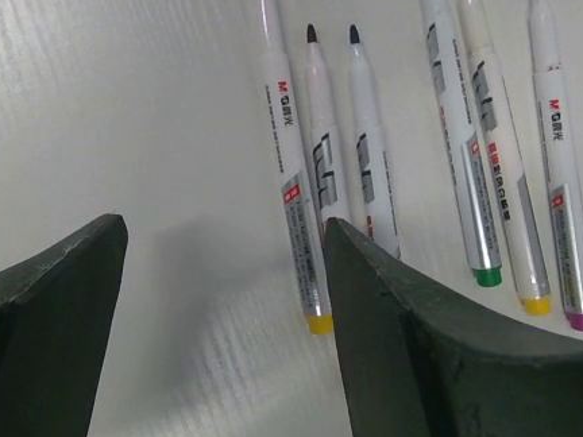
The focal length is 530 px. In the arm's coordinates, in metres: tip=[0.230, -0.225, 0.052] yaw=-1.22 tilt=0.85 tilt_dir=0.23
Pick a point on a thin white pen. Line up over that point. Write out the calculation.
Thin white pen: at (382, 229)
Going straight down, the gripper lands at: (234, 215)
Gap right in the image ≈ 0.052 m
Gap up in the image ≈ -0.005 m
Image right, in the arm's axes = (cos(yaw), sin(yaw)) = (cos(-1.22), sin(-1.22)) = (0.344, -0.939)
Image up, in the arm's axes = (-sin(yaw), cos(yaw)) = (0.939, 0.344)
Move = gap right · image right + gap up · image up = 0.052 · (0.344, -0.939) + (-0.005) · (0.939, 0.344) = (0.013, -0.051) m
Target = tip + move = (0.230, -0.225) + (0.013, -0.051) = (0.243, -0.276) m
Length of the move = √(0.013² + (-0.051)²) = 0.053 m
Already lined up (within 0.02 m)? 0.053 ≥ 0.02, so no
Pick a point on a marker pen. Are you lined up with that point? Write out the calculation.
Marker pen: at (304, 229)
Going straight down, the gripper lands at: (234, 215)
Gap right in the image ≈ 0.025 m
Gap up in the image ≈ -0.006 m
Image right, in the arm's axes = (cos(yaw), sin(yaw)) = (cos(-1.22), sin(-1.22)) = (0.344, -0.939)
Image up, in the arm's axes = (-sin(yaw), cos(yaw)) = (0.939, 0.344)
Move = gap right · image right + gap up · image up = 0.025 · (0.344, -0.939) + (-0.006) · (0.939, 0.344) = (0.003, -0.026) m
Target = tip + move = (0.230, -0.225) + (0.003, -0.026) = (0.233, -0.251) m
Length of the move = √(0.003² + (-0.026)²) = 0.026 m
Lined up (within 0.02 m)? 0.026 ≥ 0.02, so no
